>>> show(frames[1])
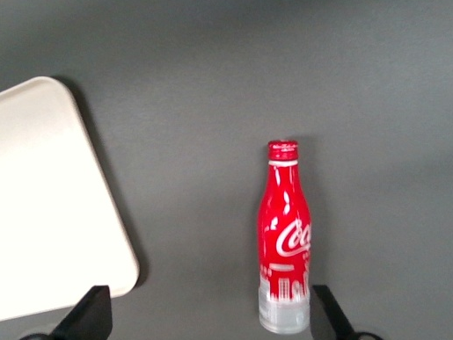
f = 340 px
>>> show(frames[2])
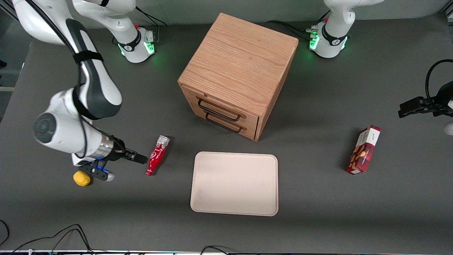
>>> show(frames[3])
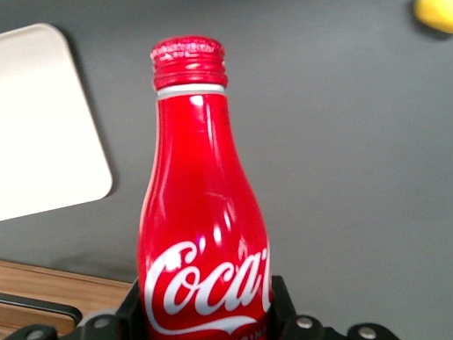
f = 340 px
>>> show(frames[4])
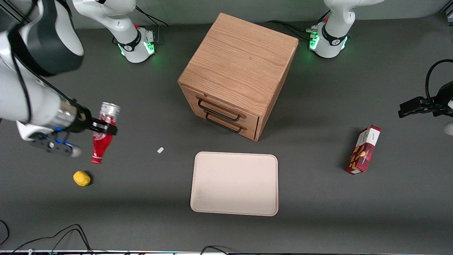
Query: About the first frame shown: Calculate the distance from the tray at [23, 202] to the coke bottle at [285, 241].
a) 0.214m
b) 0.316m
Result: b
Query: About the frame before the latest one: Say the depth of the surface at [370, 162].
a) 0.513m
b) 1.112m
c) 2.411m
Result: a
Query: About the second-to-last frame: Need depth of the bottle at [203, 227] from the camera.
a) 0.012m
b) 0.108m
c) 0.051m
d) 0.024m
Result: b
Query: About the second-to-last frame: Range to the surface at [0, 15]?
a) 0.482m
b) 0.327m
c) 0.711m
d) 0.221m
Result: a
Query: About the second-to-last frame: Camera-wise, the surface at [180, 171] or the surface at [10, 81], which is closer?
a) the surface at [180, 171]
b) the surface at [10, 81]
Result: a
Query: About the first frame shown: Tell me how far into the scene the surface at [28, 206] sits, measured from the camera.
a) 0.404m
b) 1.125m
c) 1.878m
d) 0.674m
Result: a
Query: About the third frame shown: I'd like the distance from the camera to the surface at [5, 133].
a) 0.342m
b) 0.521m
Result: b
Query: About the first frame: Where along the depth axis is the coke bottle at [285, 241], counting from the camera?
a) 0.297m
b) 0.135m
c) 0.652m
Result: a
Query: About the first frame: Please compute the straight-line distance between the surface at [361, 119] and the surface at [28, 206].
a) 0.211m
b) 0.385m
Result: b
